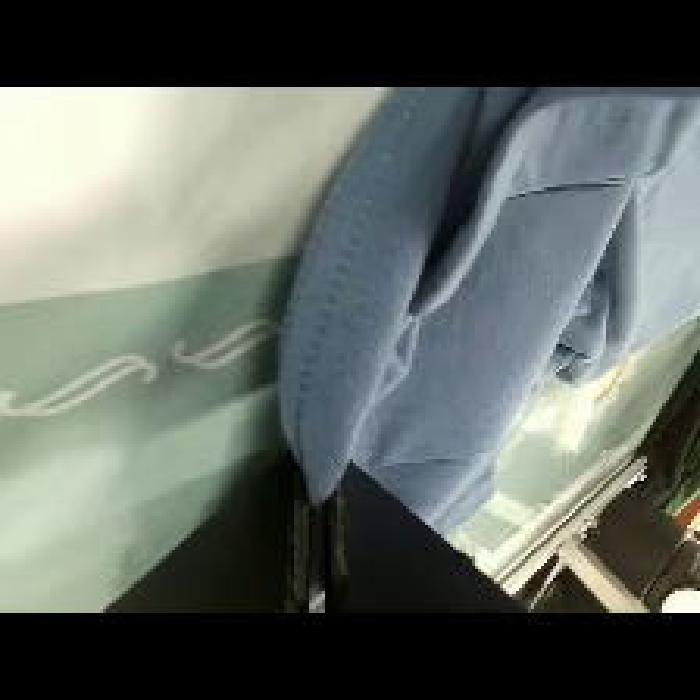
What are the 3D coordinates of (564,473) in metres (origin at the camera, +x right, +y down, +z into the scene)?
(0.169, 0.079, 0.534)

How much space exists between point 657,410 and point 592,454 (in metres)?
0.170

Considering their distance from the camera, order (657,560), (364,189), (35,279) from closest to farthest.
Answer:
(35,279)
(364,189)
(657,560)

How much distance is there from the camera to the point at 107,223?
12.2 centimetres

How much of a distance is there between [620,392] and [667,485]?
0.297 meters

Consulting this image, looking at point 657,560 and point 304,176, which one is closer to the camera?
point 304,176

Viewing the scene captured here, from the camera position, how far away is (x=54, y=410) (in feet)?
0.445

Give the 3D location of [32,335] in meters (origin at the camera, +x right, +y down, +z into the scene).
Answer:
(-0.048, -0.004, 0.123)

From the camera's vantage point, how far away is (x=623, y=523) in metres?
0.715

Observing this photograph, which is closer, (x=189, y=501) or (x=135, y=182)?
(x=135, y=182)

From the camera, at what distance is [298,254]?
0.164m

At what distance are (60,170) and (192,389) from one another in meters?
0.063

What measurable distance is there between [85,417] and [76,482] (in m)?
0.017

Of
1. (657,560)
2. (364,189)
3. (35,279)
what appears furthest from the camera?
(657,560)

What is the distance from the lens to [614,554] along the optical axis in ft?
2.295

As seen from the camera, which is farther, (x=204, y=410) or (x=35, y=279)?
(x=204, y=410)

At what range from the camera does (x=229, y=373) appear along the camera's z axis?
0.169 m

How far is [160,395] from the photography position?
15.5 cm

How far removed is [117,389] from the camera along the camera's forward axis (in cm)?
14.5

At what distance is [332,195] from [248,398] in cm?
5.2

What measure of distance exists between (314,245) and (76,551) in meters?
0.084

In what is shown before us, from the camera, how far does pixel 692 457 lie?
0.750 metres

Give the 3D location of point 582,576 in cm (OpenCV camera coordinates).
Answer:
(24.0, 20.1, 70.1)
